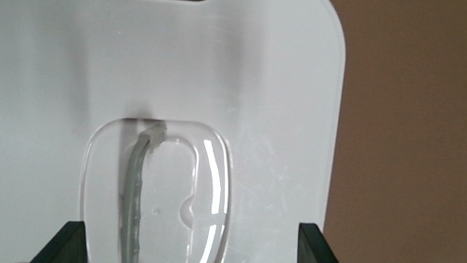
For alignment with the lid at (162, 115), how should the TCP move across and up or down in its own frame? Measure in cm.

2.2 centimeters to the left, 5.1 centimeters up.

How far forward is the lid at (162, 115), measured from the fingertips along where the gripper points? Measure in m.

Approx. 0.067 meters.

